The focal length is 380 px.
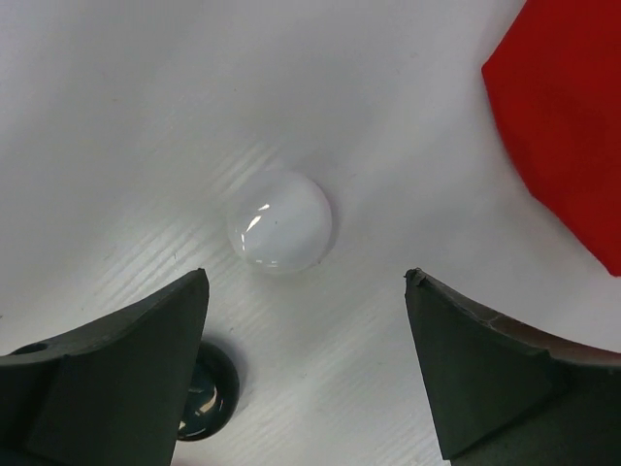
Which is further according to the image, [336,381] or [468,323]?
[336,381]

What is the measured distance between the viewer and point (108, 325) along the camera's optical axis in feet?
0.29

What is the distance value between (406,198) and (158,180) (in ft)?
0.41

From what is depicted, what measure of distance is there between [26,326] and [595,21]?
0.30m

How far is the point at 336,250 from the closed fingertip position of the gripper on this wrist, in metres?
0.04

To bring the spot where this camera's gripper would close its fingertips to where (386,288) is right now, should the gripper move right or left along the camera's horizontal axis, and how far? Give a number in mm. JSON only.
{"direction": "right", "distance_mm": 40}

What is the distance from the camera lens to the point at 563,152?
16.2 cm

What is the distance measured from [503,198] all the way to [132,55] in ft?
0.65

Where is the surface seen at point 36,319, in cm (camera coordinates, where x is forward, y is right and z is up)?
(20.2, -14.8, -4.6)

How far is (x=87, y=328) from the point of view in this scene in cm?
8.8

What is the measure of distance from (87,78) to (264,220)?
11.8cm

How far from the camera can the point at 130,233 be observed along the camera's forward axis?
0.20 meters

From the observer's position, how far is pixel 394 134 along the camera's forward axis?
7.31 inches

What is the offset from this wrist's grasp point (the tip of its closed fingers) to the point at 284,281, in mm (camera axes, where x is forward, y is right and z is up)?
(43, -11, -7)

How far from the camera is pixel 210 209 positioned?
19.3 cm

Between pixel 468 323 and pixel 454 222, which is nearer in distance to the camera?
pixel 468 323

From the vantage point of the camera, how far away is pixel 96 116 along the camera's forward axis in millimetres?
195

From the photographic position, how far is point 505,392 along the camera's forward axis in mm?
74

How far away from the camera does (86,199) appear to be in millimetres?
197

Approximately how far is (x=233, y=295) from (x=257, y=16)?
14.0 centimetres

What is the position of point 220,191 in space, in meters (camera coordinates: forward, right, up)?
(0.192, -0.046, 0.022)

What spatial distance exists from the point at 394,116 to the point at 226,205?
94mm

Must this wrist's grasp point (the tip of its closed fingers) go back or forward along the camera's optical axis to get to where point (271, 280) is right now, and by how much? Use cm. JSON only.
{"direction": "forward", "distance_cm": 4.3}

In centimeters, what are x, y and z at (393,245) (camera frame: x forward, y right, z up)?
(18.8, 4.1, -0.5)

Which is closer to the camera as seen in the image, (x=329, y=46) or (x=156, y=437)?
(x=156, y=437)
